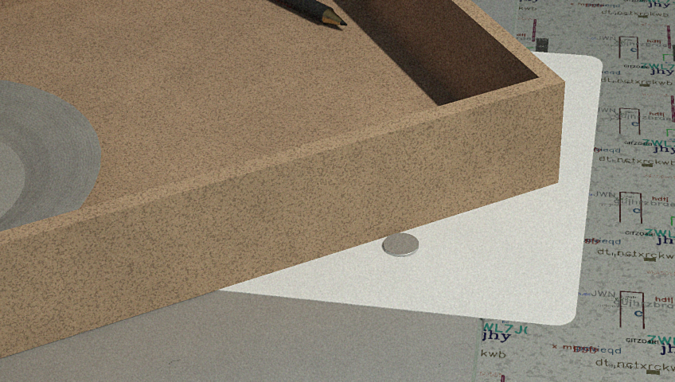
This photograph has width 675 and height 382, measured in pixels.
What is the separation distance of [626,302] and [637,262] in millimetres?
90

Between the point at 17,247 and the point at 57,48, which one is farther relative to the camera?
the point at 57,48

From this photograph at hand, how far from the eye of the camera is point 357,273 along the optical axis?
0.871 meters

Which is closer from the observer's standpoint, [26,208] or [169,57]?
[26,208]

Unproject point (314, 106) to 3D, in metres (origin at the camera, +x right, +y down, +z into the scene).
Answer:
(-0.015, -0.058, 1.014)

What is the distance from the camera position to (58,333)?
0.829m

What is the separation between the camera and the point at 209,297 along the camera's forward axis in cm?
85.8

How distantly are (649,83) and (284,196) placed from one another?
5.507 ft

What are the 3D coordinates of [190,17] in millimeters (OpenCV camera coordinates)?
(-111, -131, 1121)

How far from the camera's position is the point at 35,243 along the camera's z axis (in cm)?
78.9

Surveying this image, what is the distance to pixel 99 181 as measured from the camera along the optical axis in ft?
3.117

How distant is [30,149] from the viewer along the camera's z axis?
38.18 inches

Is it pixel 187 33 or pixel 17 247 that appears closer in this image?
pixel 17 247

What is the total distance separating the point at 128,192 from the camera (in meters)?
0.938

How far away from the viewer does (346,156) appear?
851 mm

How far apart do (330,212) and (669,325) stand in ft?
3.845

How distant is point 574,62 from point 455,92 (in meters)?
0.100
